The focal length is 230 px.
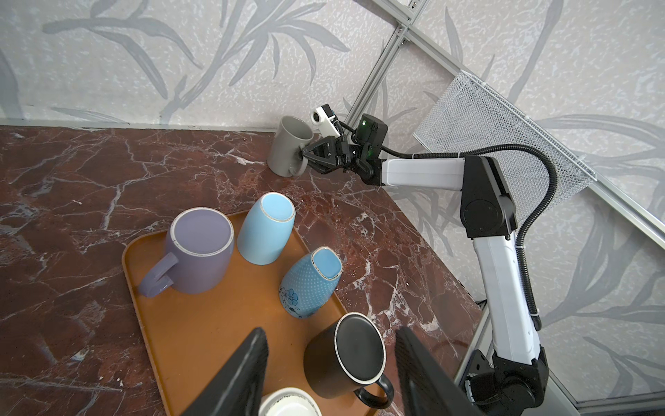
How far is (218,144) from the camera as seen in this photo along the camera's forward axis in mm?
545

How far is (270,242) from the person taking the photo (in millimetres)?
377

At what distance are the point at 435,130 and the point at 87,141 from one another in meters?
0.786

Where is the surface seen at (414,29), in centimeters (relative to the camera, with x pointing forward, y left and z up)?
(68.9, -24.5, 48.9)

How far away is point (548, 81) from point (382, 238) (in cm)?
51.2

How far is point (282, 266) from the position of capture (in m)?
0.431

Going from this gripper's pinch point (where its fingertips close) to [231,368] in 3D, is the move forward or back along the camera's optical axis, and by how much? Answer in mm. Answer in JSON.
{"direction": "back", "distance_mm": 24}

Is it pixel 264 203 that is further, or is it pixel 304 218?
pixel 304 218

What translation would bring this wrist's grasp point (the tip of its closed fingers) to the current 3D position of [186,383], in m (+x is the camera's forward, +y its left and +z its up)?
(0.183, 0.171, -0.145)

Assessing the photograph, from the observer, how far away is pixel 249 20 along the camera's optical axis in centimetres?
48.5

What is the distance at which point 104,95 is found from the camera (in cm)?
43.2

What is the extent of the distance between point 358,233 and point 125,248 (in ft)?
1.465

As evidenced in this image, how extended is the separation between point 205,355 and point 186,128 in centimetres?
45.3

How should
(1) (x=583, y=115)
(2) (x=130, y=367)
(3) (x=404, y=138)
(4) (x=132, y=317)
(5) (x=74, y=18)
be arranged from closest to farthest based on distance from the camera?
(2) (x=130, y=367), (4) (x=132, y=317), (5) (x=74, y=18), (1) (x=583, y=115), (3) (x=404, y=138)

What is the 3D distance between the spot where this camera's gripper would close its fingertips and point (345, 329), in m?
0.238

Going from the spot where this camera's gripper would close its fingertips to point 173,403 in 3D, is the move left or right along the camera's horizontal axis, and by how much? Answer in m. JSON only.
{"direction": "left", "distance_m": 0.177}

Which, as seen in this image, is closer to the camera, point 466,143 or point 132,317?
point 132,317

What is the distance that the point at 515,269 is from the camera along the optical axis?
37.0 centimetres

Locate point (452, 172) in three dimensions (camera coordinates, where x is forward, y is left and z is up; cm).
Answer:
(42.2, -22.0, 5.8)

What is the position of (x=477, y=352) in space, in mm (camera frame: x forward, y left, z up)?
(527, -330, -306)

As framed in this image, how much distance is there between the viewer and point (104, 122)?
1.495ft

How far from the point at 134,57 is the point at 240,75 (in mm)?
197

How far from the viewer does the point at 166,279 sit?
1.008ft

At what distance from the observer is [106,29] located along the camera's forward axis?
0.374 m

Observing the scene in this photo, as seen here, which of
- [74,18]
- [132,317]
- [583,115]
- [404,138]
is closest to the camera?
[132,317]

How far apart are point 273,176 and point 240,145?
111mm

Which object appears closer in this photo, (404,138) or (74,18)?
(74,18)
